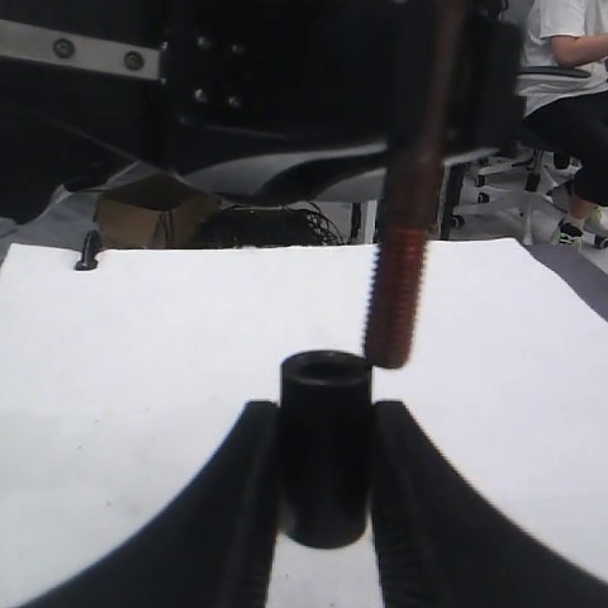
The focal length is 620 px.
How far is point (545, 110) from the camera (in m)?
2.186
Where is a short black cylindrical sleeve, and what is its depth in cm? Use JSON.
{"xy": [324, 394], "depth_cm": 10.6}
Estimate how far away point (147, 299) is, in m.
0.612
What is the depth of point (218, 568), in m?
0.066
